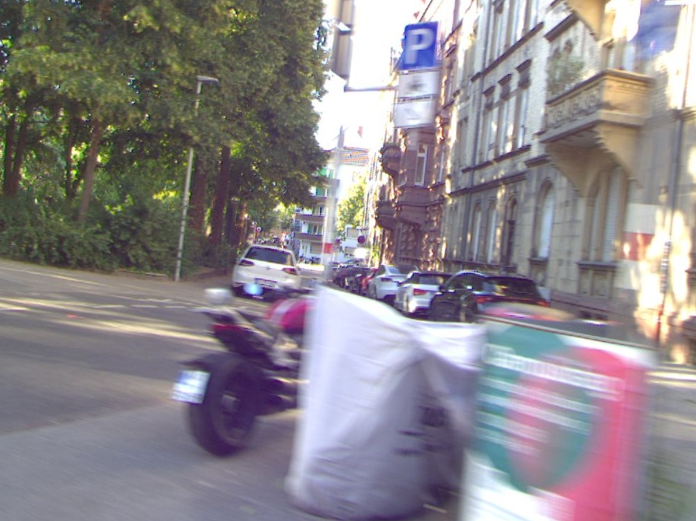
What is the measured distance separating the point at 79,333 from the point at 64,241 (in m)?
8.86

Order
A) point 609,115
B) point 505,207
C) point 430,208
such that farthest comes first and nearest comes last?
point 430,208, point 505,207, point 609,115

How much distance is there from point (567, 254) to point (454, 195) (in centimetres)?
1357

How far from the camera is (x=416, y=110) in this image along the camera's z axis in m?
6.51

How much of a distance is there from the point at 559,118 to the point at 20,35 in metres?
13.8

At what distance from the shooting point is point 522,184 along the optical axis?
2335cm

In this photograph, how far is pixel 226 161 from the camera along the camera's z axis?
38066mm

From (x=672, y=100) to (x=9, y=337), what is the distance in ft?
24.1

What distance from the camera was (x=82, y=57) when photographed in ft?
53.5

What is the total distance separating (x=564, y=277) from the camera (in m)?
18.8

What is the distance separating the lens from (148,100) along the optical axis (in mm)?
17339

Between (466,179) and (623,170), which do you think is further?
(466,179)

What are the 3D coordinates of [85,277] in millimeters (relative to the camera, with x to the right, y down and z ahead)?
(-5462, 351, 15477)

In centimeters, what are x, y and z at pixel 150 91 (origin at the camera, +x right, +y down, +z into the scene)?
(-534, -439, 2008)

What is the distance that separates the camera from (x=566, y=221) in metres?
19.1

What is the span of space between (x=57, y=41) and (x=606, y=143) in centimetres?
1251

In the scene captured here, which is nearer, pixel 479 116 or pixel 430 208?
pixel 479 116

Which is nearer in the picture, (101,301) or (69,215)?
(101,301)

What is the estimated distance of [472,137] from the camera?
99.9ft

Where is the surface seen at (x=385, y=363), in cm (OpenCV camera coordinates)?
(20, 53, 403)

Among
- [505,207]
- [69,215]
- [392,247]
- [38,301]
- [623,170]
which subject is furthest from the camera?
[392,247]

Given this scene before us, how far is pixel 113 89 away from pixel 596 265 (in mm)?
11008

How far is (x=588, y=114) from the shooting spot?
15775 millimetres
